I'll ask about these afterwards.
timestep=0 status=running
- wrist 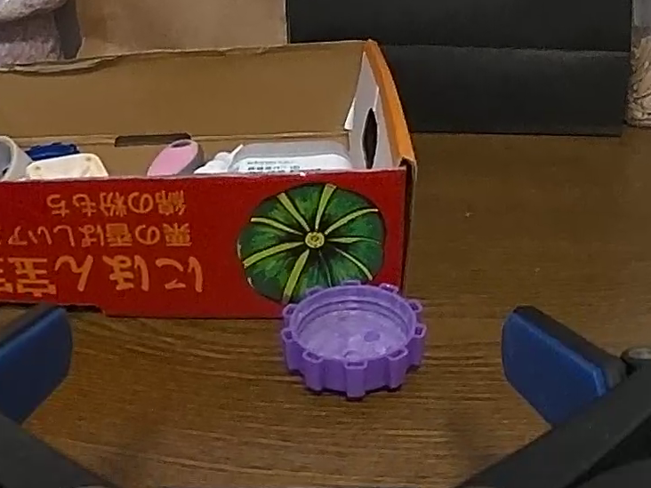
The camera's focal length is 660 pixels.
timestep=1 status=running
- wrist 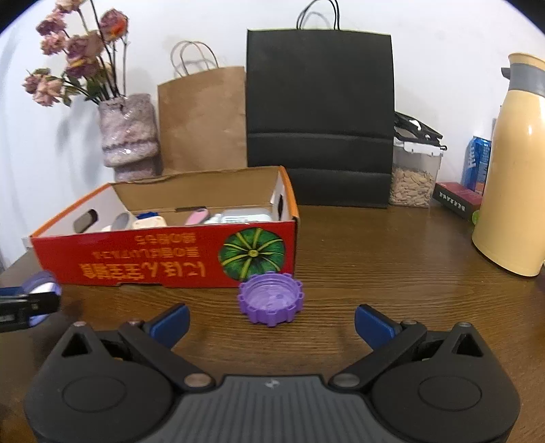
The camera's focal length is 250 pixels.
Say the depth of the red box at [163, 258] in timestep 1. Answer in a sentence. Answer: The camera is 8.9 in from the red box at [163, 258] in timestep 1.
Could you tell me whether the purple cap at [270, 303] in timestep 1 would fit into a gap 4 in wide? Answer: yes
